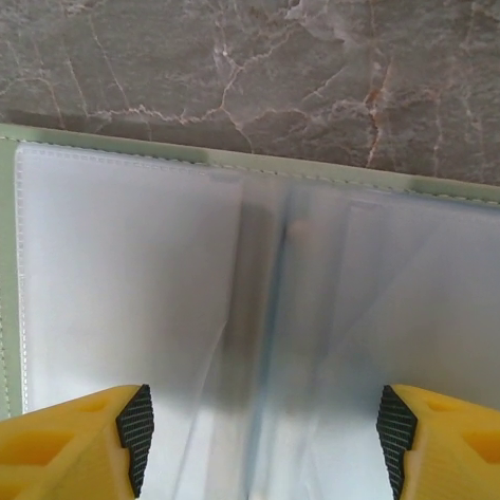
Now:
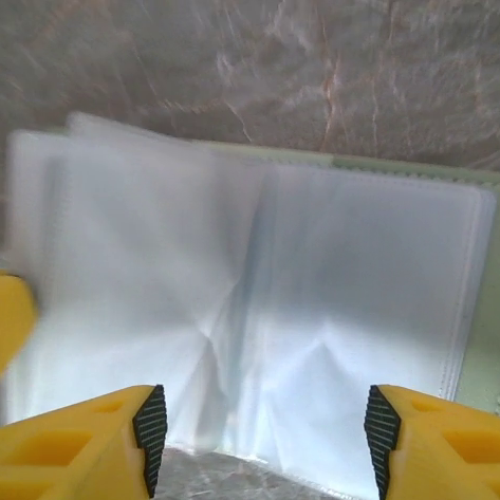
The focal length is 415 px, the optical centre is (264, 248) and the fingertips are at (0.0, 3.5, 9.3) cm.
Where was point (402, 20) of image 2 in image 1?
[487, 13]
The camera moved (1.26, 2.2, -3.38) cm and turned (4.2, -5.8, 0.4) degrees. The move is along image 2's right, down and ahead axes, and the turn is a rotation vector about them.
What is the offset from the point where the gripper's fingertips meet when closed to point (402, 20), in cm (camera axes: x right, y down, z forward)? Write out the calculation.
Match in image 1: (487, 13)
Lens distortion: small
Corrected for the turn = (487, 13) rotated by (-4.2, 5.8, -0.4) degrees = (533, 37)
Parallax in x = 533 - 402 = 131 px
Pixels from centre = 533 - 264 = 269 px
Depth = (focal length · move right - pixels from centre · move ahead) / parallax = (415 · 1.26 - 269 · (-3.38)) / 131 = (522.9 - (-909.22)) / 131 = 1432.12 / 131 = 10.9 cm
Right of the camera = (x - centre x) · depth / focal length = (402 - 264) · 10.9 / 415 = 3.6 cm
Down from the camera = (y - centre y) · depth / focal length = (20 - 248) · 10.9 / 415 = -6.0 cm
From the fingertips = (right, down, depth) - fingertips = (3.6, -6.0, 10.9) - (0.0, 3.5, 9.3) = (3.6, -9.5, 1.6) cm
Between the fingers? no
